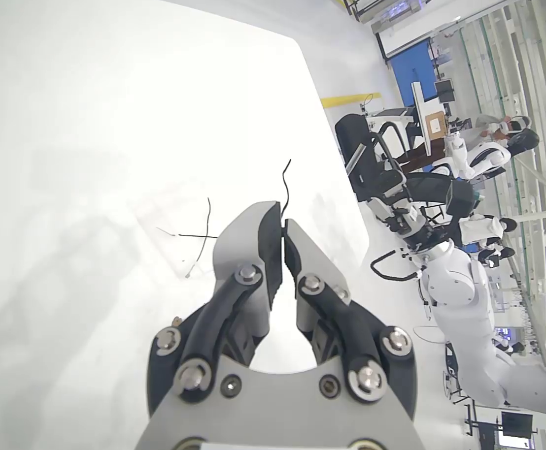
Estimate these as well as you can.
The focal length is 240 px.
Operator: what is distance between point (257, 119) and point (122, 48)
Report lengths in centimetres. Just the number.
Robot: 20.6
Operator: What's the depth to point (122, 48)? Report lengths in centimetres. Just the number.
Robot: 23.5
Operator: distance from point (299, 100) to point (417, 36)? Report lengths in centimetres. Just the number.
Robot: 560.1
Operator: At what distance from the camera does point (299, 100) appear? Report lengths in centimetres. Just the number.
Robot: 51.9
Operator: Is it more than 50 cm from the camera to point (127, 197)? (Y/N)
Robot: N
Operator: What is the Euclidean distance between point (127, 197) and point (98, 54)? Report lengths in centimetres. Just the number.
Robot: 14.1
